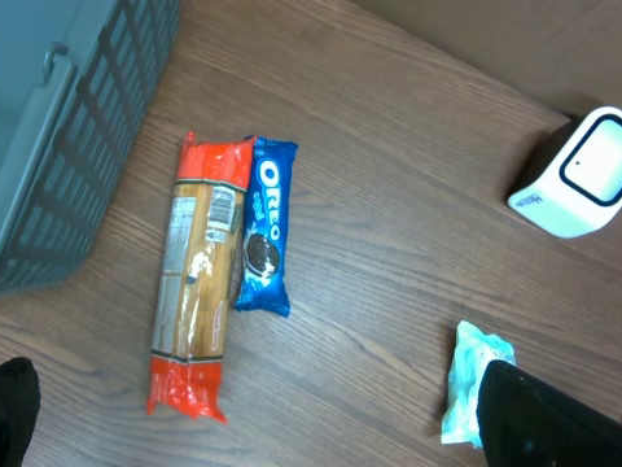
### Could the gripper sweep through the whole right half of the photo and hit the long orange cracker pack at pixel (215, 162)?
no

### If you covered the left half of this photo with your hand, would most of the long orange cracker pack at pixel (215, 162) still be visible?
no

